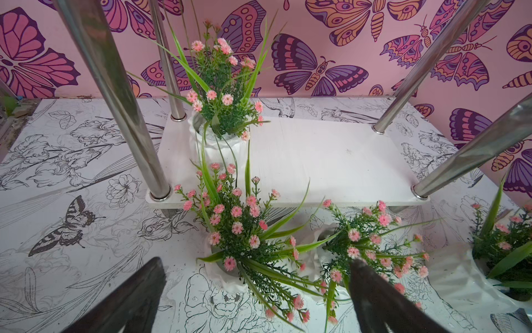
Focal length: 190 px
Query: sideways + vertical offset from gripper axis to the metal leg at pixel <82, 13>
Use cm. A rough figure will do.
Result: 11cm left, 11cm up
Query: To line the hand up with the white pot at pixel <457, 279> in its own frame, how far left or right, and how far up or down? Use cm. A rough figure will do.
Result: 32cm right, 20cm down
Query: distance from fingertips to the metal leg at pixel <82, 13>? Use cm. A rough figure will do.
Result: about 17cm
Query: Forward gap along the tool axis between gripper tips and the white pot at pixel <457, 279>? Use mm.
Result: about 127mm
